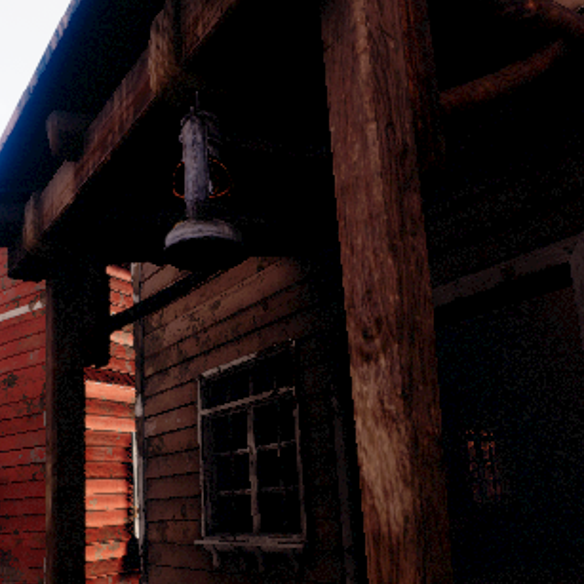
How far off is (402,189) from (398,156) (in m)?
0.08

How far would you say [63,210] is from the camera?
8.26 ft

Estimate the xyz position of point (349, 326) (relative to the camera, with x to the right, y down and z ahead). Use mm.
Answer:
(130, 90, 1414)

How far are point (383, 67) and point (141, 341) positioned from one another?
5.43 meters

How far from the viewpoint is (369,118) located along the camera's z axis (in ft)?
4.88

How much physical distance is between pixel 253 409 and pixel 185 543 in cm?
156

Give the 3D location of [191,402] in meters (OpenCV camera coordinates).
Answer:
(-0.95, 1.06, 5.55)

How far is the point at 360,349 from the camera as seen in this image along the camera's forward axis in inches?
54.0

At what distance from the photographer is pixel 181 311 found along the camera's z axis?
19.6ft

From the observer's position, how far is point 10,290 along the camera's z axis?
8.53 m

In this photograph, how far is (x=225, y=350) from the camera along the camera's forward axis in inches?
207

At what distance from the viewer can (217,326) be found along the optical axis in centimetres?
541

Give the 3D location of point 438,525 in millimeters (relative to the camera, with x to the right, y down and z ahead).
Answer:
(309, 498, 1229)

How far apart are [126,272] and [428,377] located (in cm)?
844

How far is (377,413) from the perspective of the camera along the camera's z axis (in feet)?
4.26

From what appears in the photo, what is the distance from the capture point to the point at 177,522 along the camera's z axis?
5.46 meters

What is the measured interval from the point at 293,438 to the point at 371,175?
3434 mm
